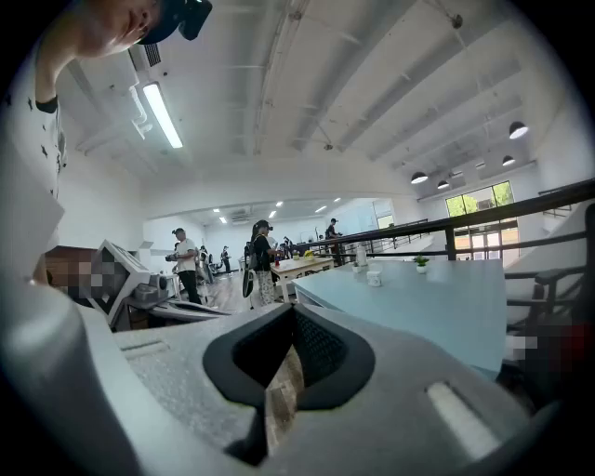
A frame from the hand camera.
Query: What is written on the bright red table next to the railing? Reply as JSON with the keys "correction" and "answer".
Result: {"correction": "The table next to the railing is light blue, not bright red.", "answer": "No writing can be made out on it."}
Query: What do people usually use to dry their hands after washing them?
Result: A towel
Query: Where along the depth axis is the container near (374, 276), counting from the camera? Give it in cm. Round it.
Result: It's 67 centimeters away.
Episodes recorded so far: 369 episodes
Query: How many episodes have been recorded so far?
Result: 369 episodes have been recorded so far.
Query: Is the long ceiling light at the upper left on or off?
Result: It is on.
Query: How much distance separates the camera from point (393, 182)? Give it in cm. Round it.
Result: Looks like 470 centimeters.
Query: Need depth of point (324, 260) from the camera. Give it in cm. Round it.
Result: The depth is 194 centimeters.
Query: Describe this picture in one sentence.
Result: A fisheye view from a gripper shows a bright white indoor space with a light blue table, a dark railing and several people standing in the background.
